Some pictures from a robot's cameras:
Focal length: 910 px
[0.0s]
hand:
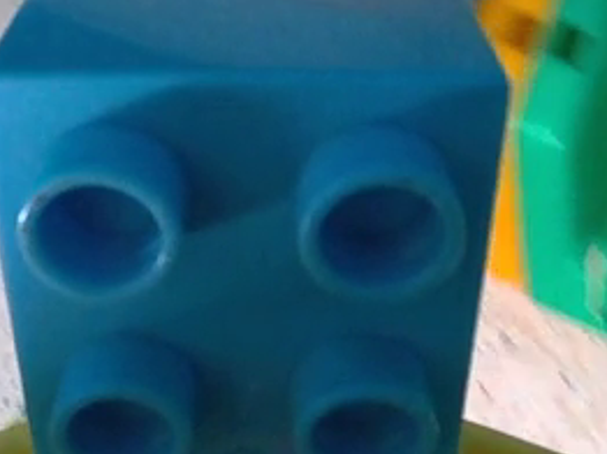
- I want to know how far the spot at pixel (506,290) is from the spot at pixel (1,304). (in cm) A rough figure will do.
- Roughly 21 centimetres in a straight line.
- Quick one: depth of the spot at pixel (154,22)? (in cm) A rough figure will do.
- Approximately 6 centimetres.
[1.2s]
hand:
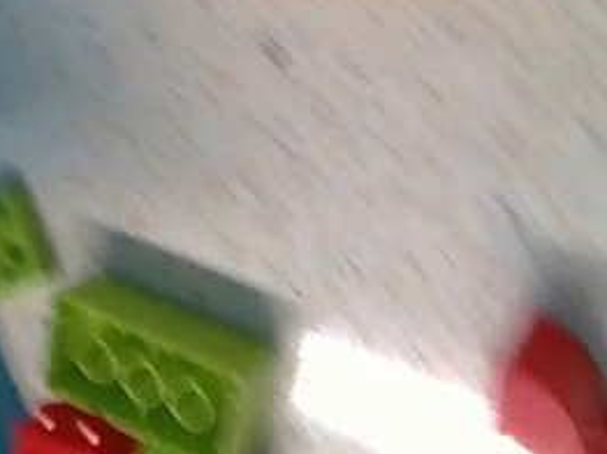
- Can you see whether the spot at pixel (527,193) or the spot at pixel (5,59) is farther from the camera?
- The more distant is the spot at pixel (5,59).
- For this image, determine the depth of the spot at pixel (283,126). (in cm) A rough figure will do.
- Roughly 24 centimetres from the viewpoint.
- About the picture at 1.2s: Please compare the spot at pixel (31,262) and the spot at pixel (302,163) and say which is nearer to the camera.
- The closer one is the spot at pixel (302,163).
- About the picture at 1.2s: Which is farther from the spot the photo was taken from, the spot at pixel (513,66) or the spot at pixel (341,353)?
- The spot at pixel (341,353) is further away.
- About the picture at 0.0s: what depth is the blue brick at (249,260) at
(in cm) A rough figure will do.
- The depth is 6 centimetres.
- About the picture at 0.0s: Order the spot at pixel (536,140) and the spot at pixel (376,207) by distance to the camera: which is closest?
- The spot at pixel (376,207), it seems.
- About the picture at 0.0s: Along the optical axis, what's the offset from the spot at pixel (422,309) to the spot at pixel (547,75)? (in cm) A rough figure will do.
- Around 9 centimetres deeper.
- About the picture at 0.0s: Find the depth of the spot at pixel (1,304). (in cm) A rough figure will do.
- The spot at pixel (1,304) sits about 37 centimetres away.
